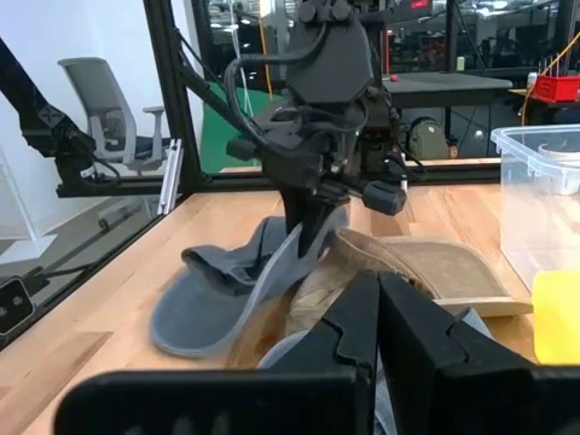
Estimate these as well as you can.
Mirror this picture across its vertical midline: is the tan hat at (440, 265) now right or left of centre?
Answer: left
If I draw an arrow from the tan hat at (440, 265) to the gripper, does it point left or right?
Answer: left
